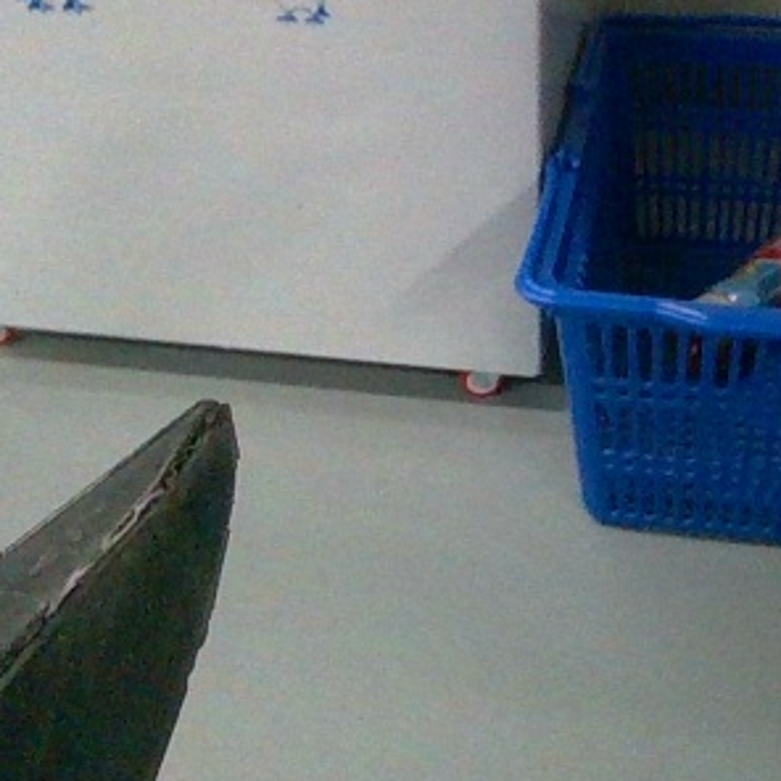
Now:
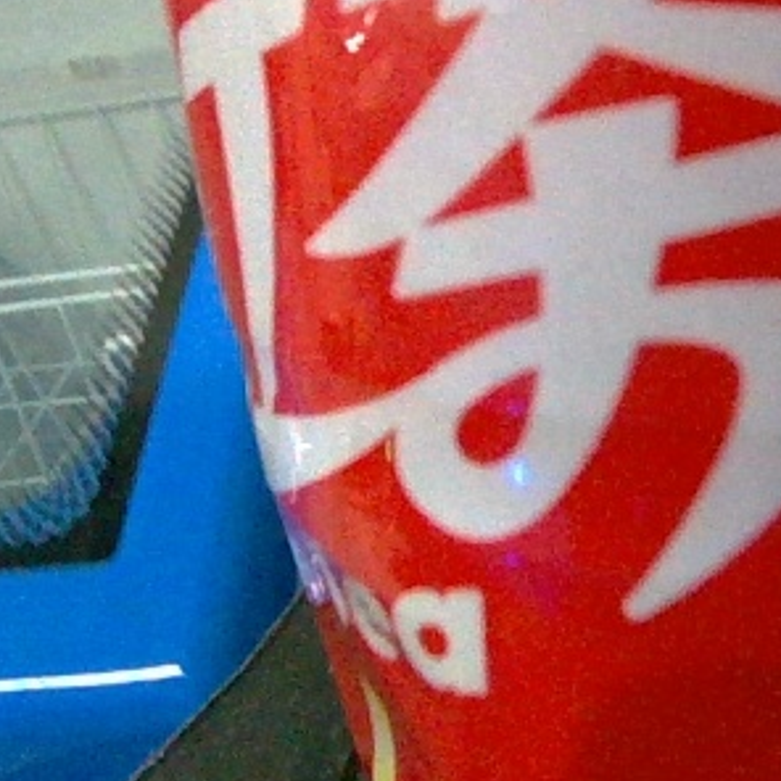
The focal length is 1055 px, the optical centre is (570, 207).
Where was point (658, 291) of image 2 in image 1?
out of view
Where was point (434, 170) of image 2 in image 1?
out of view
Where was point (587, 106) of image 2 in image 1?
out of view
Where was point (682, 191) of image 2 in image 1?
out of view
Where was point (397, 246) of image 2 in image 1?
out of view
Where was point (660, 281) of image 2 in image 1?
out of view
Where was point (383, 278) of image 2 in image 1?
out of view
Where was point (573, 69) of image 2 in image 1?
out of view
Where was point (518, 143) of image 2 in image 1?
out of view
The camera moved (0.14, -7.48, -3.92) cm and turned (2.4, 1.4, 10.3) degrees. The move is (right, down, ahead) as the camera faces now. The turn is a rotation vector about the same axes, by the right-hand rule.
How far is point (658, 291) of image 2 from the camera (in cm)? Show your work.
In image 1: out of view, so can't triangulate
Estimated depth ≈ 5.7 cm
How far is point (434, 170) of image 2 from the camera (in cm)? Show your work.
In image 1: out of view, so can't triangulate
Estimated depth ≈ 5.8 cm
